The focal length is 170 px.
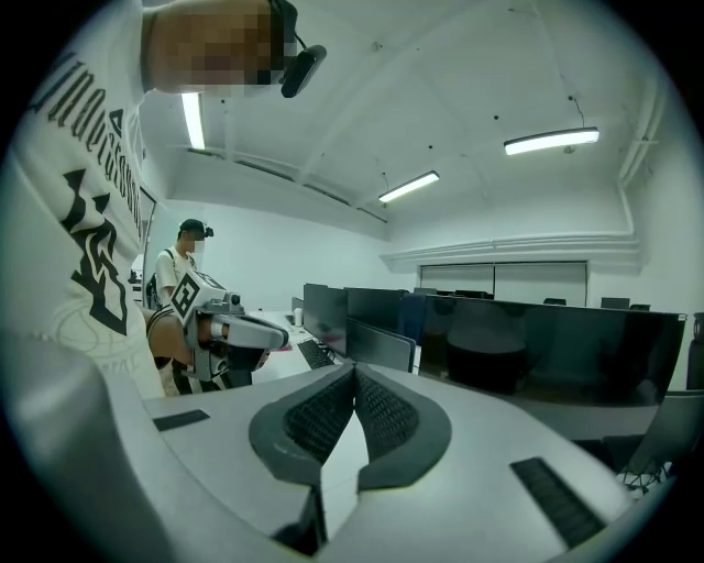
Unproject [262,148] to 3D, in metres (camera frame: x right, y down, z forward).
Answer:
(-1.718, -2.478, 2.333)

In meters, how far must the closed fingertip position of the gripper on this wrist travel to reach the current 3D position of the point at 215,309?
0.214

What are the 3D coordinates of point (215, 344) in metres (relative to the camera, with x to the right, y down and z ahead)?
(-0.217, 0.096, 0.203)

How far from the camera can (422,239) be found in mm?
3710

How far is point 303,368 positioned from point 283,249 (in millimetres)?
2625

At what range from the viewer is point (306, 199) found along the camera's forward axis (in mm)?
3328

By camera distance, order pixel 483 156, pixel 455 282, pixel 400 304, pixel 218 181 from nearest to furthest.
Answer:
pixel 400 304
pixel 483 156
pixel 218 181
pixel 455 282

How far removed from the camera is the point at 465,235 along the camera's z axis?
2882mm

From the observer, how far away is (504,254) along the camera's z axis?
2322 mm

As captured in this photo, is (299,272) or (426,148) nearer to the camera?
(426,148)

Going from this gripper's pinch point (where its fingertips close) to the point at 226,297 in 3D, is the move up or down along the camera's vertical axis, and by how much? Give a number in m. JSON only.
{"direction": "up", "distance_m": 0.029}

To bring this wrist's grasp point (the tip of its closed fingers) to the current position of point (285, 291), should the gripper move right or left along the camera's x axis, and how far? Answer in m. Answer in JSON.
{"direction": "left", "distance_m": 1.288}

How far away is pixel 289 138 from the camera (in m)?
2.157

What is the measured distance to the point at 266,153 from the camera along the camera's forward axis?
2.460 metres

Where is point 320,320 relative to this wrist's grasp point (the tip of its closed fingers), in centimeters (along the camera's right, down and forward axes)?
(-22.0, 19.4, 95.3)

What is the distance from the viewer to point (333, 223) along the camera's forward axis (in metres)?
3.664

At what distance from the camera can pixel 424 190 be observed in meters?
3.278

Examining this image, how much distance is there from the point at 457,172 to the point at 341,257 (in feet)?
9.582

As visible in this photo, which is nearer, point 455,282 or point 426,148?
point 426,148

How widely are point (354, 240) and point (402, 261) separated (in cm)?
139.4

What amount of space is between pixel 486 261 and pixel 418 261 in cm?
151.3

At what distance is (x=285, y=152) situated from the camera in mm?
2477

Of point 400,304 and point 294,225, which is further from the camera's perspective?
point 294,225

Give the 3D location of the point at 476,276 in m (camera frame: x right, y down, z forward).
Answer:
(2.581, -0.136, 3.071)

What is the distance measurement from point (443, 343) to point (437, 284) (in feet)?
12.798

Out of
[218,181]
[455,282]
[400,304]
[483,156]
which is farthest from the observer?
[455,282]

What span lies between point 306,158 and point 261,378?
351.8 centimetres
